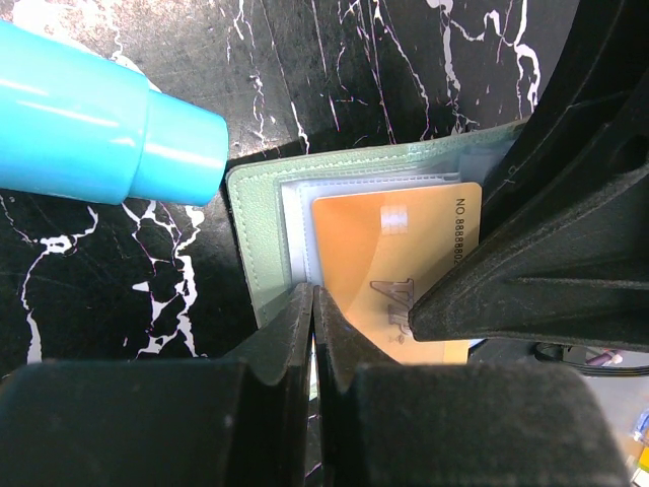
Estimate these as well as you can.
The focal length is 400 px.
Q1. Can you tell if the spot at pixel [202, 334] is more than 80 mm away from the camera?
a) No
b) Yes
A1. b)

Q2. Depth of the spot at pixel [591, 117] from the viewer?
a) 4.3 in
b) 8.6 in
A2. a)

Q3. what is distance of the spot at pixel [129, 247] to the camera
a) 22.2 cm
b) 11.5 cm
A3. b)

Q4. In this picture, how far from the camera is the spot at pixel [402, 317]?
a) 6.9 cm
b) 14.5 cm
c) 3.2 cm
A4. b)

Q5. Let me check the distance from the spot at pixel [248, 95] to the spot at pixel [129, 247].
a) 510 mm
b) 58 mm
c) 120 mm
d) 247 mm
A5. b)

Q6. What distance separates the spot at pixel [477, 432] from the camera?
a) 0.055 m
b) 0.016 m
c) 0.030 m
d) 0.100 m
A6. c)

